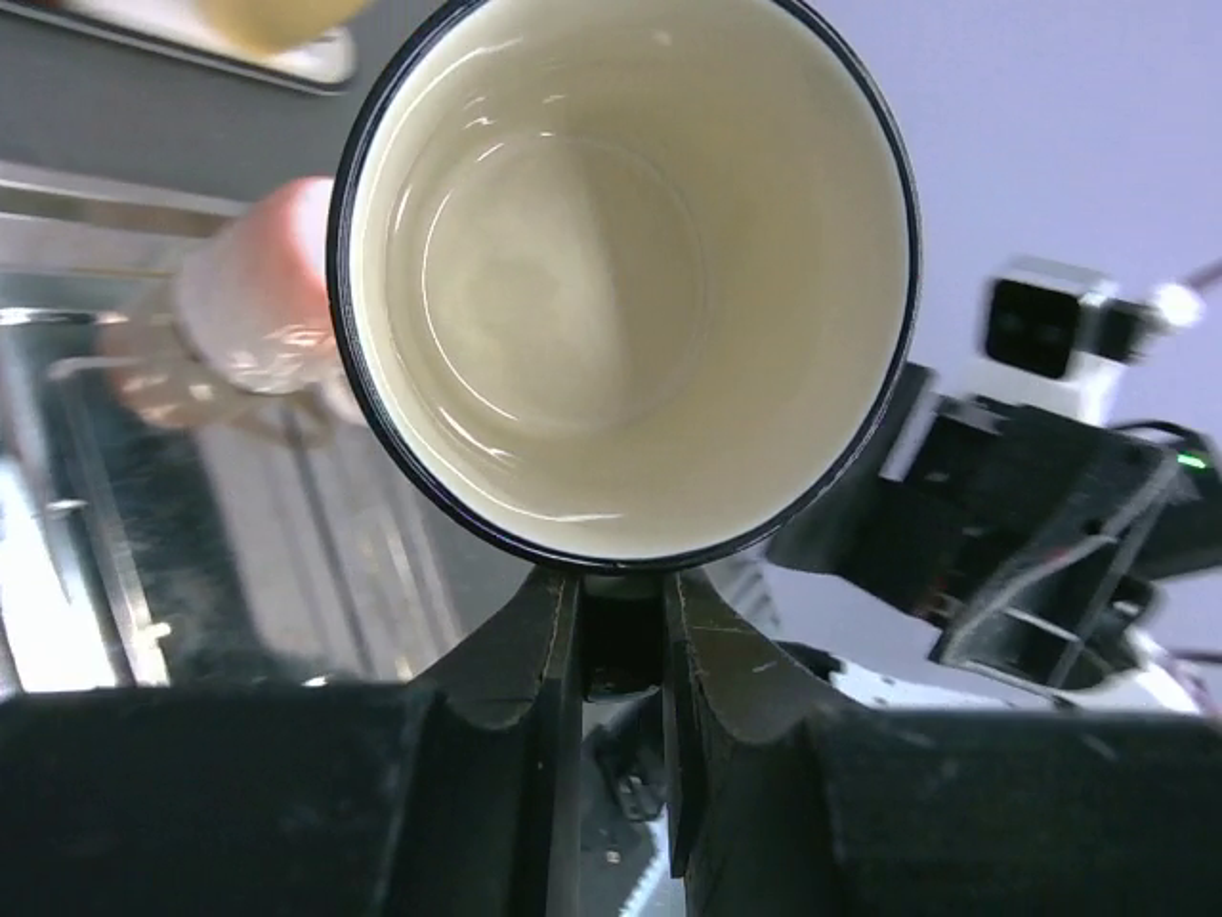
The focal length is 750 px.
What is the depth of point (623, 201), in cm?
14.0
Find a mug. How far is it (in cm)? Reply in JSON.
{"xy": [625, 237], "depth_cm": 14.2}
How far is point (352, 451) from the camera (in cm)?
44.0
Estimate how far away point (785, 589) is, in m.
0.890
